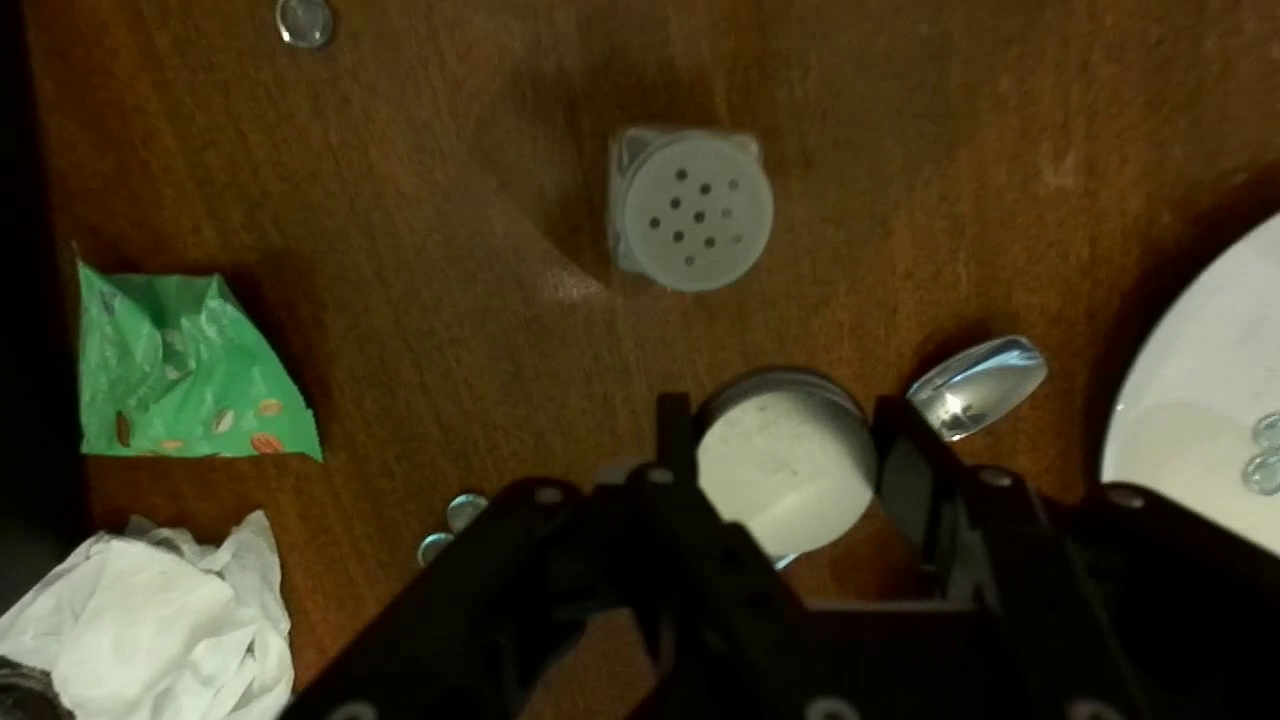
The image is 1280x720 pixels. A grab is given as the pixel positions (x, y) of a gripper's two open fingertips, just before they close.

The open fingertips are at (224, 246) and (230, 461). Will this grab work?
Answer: Yes

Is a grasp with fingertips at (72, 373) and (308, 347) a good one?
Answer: No

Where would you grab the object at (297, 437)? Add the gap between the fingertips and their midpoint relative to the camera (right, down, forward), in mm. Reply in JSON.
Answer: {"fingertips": [[192, 249], [200, 461]], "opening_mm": 88, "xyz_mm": [-175, -1, 287]}

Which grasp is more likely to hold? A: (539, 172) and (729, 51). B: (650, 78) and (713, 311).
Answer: B

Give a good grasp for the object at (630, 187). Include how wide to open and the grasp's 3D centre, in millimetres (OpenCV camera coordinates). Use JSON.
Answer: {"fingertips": [[613, 279], [754, 117]], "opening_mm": 62, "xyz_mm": [11, -48, 217]}

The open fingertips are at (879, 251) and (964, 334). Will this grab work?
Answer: No

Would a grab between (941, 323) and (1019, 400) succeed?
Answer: Yes

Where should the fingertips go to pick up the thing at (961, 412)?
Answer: [[910, 442], [1039, 302]]

